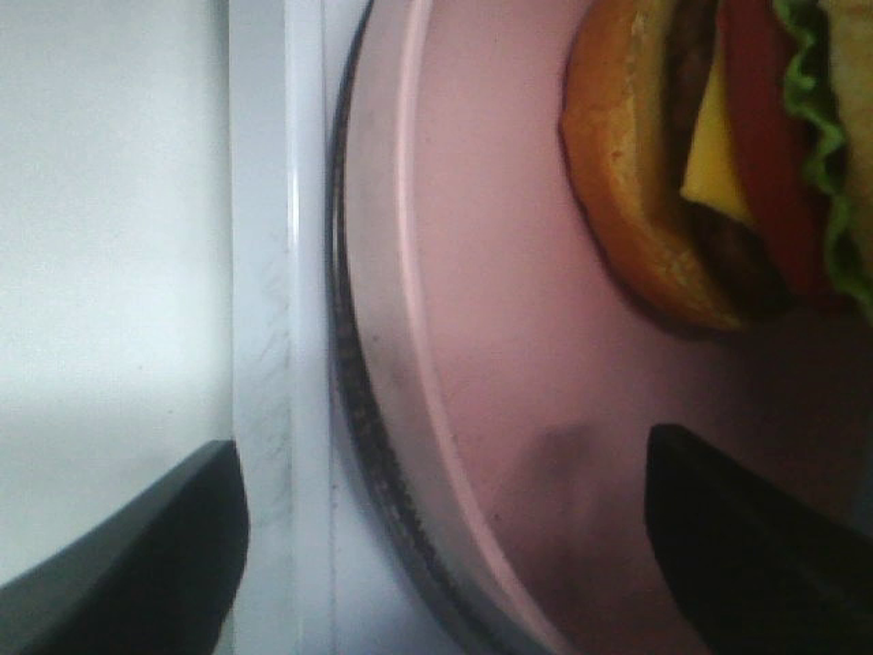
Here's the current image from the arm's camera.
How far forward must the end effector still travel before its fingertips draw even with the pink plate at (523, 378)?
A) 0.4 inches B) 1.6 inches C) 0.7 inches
B)
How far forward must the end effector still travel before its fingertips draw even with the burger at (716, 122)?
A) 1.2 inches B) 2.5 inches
A)
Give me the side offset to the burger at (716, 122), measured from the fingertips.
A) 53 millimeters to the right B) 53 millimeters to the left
A)
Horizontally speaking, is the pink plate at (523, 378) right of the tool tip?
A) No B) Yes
B)
